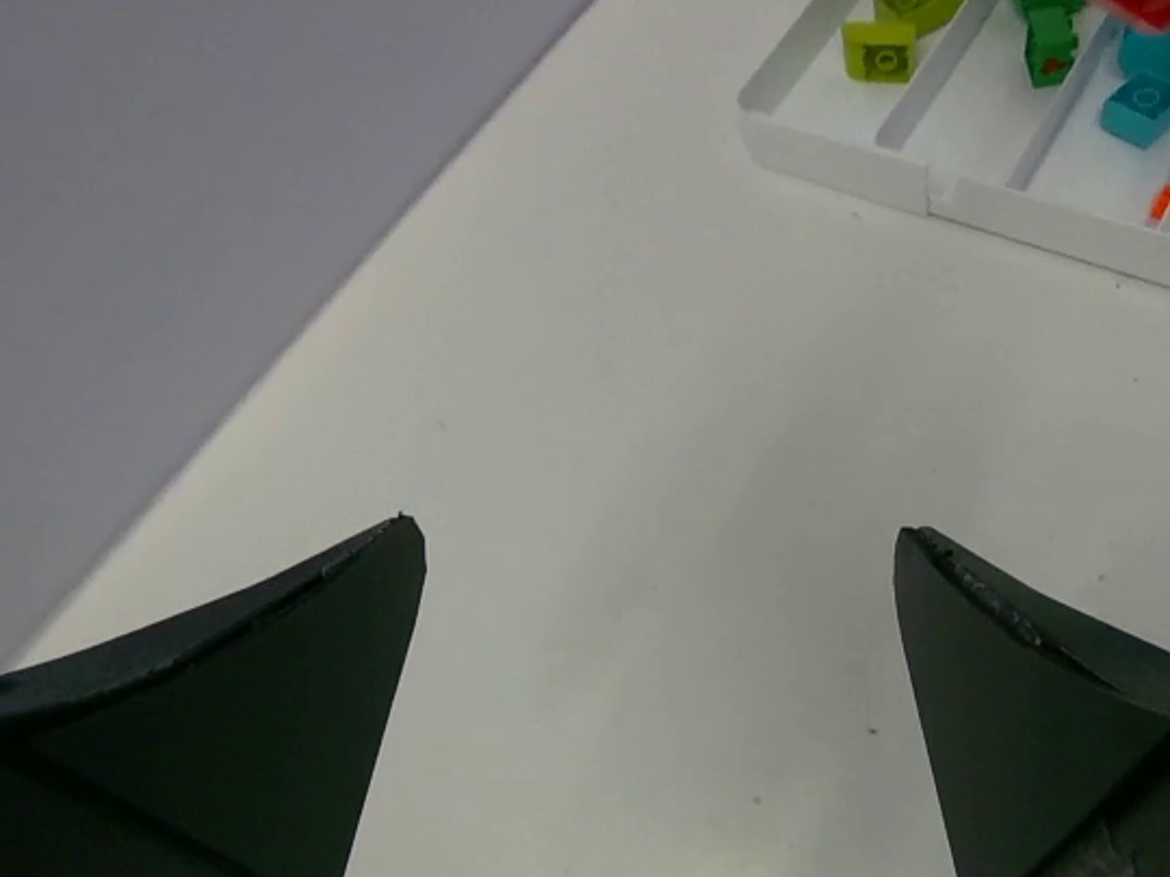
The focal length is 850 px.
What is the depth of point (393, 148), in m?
0.576
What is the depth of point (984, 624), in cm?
10.7
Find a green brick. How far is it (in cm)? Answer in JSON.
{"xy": [878, 48], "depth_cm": 53.0}
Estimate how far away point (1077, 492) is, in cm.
40.2
